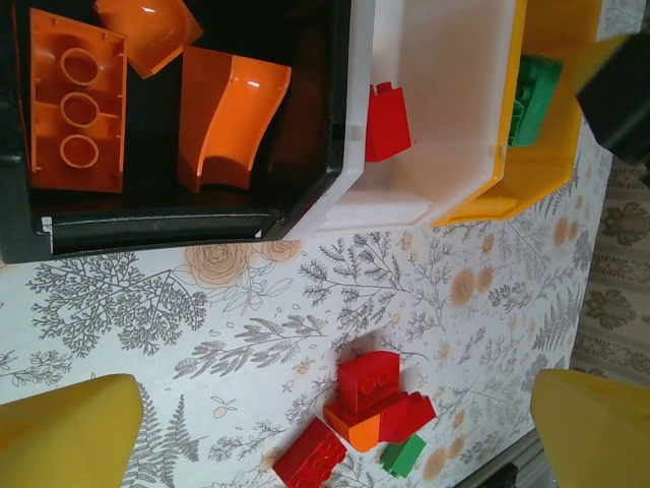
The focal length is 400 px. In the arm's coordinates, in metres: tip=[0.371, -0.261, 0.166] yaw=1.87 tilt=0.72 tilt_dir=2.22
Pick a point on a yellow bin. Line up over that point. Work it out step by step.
Yellow bin: at (559, 27)
Going straight down, the gripper lands at: (153, 265)
Offset right in the picture ≈ 0.295 m
Offset up in the picture ≈ 0.146 m
Picture right, in the arm's axes = (cos(yaw), sin(yaw)) = (cos(1.87), sin(1.87)) = (-0.295, 0.956)
Picture up, in the arm's axes = (-sin(yaw), cos(yaw)) = (-0.956, -0.295)
Move = offset right × picture right + offset up × picture up = 0.295 × (-0.295, 0.956) + 0.146 × (-0.956, -0.295) = (-0.227, 0.239) m
Goal = tip + move = (0.371, -0.261) + (-0.227, 0.239) = (0.144, -0.022) m
Length of the move = √((-0.227)² + 0.239²) = 0.330 m
Already lined up (within 0.02 m)? 0.330 ≥ 0.02, so no
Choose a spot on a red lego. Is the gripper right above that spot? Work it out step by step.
Red lego: at (389, 134)
Going straight down, the gripper lands at: (153, 265)
Offset right in the picture ≈ 0.135 m
Offset up in the picture ≈ 0.066 m
Picture right, in the arm's axes = (cos(yaw), sin(yaw)) = (cos(1.87), sin(1.87)) = (-0.295, 0.956)
Picture up, in the arm's axes = (-sin(yaw), cos(yaw)) = (-0.956, -0.295)
Move = offset right × picture right + offset up × picture up = 0.135 × (-0.295, 0.956) + 0.066 × (-0.956, -0.295) = (-0.103, 0.110) m
Goal = tip + move = (0.371, -0.261) + (-0.103, 0.110) = (0.268, -0.151) m
Length of the move = √((-0.103)² + 0.110²) = 0.151 m
Lined up (within 0.02 m)? 0.151 ≥ 0.02, so no
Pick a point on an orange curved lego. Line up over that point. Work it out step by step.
Orange curved lego: at (234, 94)
Going straight down, the gripper lands at: (153, 265)
Offset right in the picture ≈ 0.027 m
Offset up in the picture ≈ 0.081 m
Picture right, in the arm's axes = (cos(yaw), sin(yaw)) = (cos(1.87), sin(1.87)) = (-0.295, 0.956)
Picture up, in the arm's axes = (-sin(yaw), cos(yaw)) = (-0.956, -0.295)
Move = offset right × picture right + offset up × picture up = 0.027 × (-0.295, 0.956) + 0.081 × (-0.956, -0.295) = (-0.085, 0.002) m
Goal = tip + move = (0.371, -0.261) + (-0.085, 0.002) = (0.286, -0.259) m
Length of the move = √((-0.085)² + 0.002²) = 0.085 m
Already lined up (within 0.02 m)? 0.085 ≥ 0.02, so no
